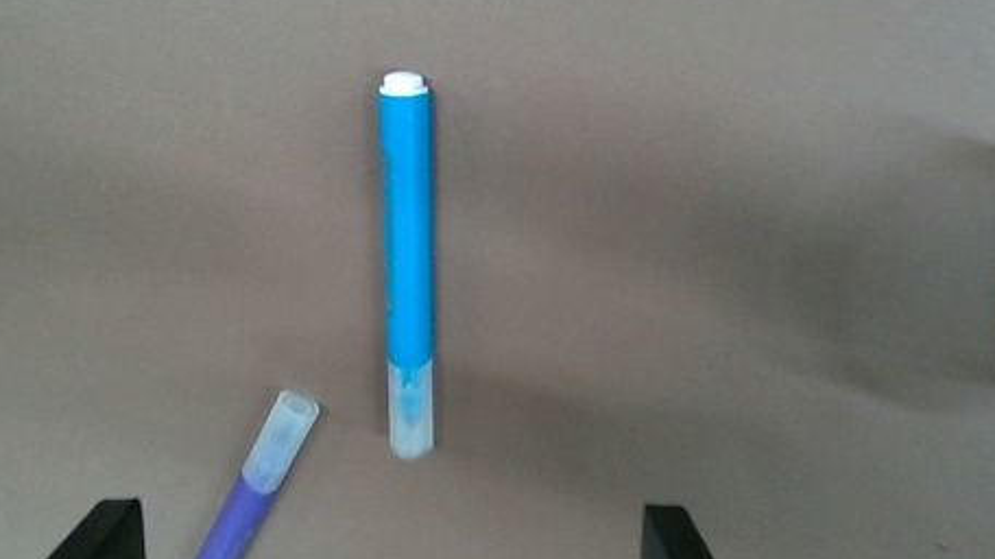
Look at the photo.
Prompt: Which direction and how far sideways to align the fingertips with the blue marker @ (402, 103)? (in inches)
Response: Left by 0.2 inches.

Prompt: How far in front of the tool tip does the blue marker @ (402, 103) sit along the approach axis, ignoring sideways offset? (in inches)
Response: 4.1 inches.

